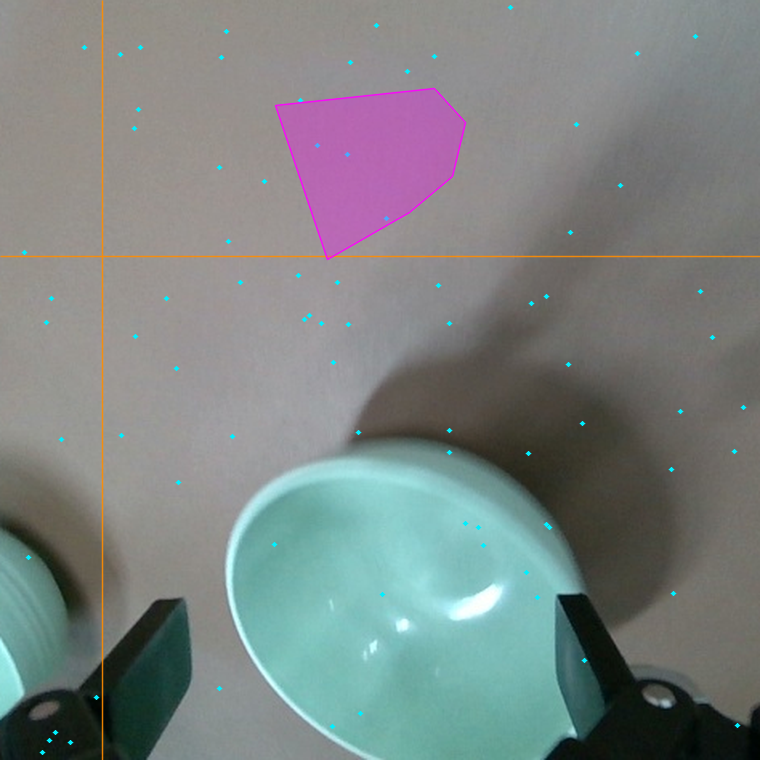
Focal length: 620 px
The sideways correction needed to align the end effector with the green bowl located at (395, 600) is 0.3 cm right.
